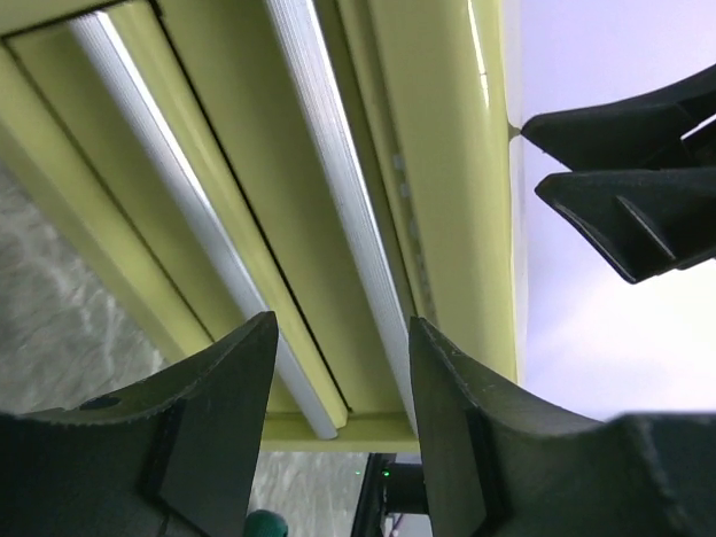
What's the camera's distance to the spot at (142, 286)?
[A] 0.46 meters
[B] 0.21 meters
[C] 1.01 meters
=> [B]
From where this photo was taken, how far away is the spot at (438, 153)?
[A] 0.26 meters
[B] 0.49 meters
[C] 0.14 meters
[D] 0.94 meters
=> [C]
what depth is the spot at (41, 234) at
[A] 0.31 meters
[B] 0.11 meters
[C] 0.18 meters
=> [C]
